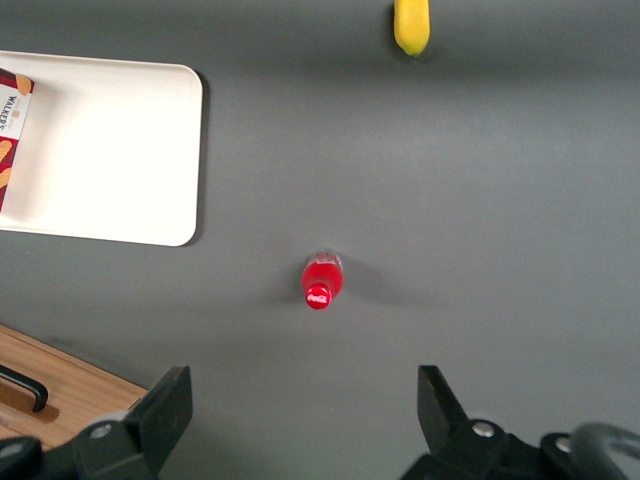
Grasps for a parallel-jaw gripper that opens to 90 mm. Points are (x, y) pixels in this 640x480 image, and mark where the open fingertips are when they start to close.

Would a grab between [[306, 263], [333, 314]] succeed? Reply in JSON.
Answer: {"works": true}

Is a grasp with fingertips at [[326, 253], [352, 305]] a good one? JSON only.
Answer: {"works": false, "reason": "slips"}

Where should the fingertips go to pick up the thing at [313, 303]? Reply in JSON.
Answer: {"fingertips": [[296, 264], [346, 308]]}

